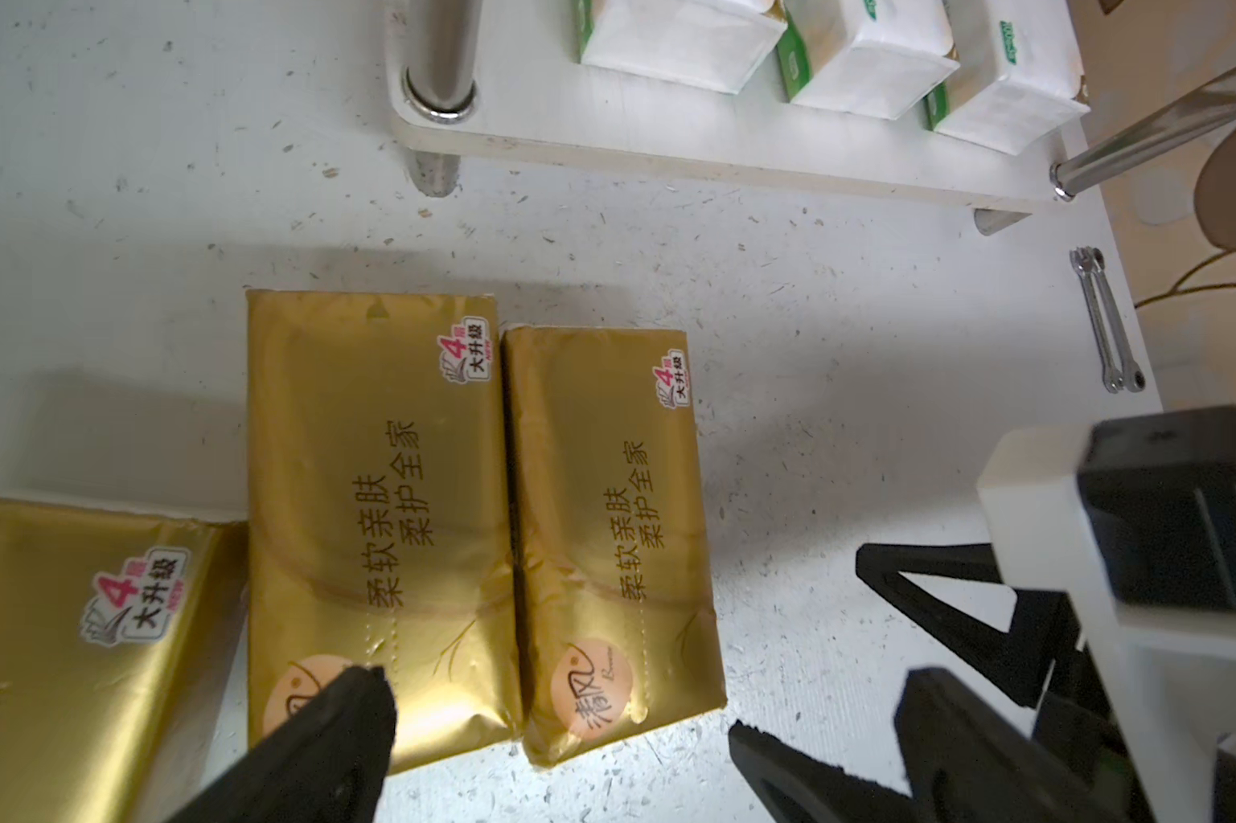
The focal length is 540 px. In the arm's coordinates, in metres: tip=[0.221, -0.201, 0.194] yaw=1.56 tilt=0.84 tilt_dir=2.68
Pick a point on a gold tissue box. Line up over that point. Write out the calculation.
Gold tissue box: pixel (626, 670)
Spot straight below the gripper: (511, 622)
Error right in the picture ≈ 0.042 m
Error up in the picture ≈ -0.017 m
Picture right, in the arm's axes = (cos(yaw), sin(yaw)) = (cos(1.56), sin(1.56)) = (0.011, 1.000)
Picture up, in the arm's axes = (-sin(yaw), cos(yaw)) = (-1.000, 0.011)
Move = error right × picture right + error up × picture up = 0.042 × (0.011, 1.000) + (-0.017) × (-1.000, 0.011) = (0.017, 0.042) m
Goal = tip + move = (0.221, -0.201) + (0.017, 0.042) = (0.238, -0.159) m
Distance to move = √(0.017² + 0.042²) = 0.045 m
Lined up to begin with (within 0.02 m)? 0.045 ≥ 0.02, so no
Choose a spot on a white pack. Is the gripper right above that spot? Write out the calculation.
White pack: pixel (867, 44)
Spot straight below the gripper: (511, 622)
Error right in the picture ≈ 0.150 m
Error up in the picture ≈ 0.253 m
Picture right, in the arm's axes = (cos(yaw), sin(yaw)) = (cos(1.56), sin(1.56)) = (0.011, 1.000)
Picture up, in the arm's axes = (-sin(yaw), cos(yaw)) = (-1.000, 0.011)
Move = error right × picture right + error up × picture up = 0.150 × (0.011, 1.000) + 0.253 × (-1.000, 0.011) = (-0.251, 0.153) m
Goal = tip + move = (0.221, -0.201) + (-0.251, 0.153) = (-0.030, -0.048) m
Distance to move = √((-0.251)² + 0.153²) = 0.294 m
Lined up (within 0.02 m)? 0.294 ≥ 0.02, so no
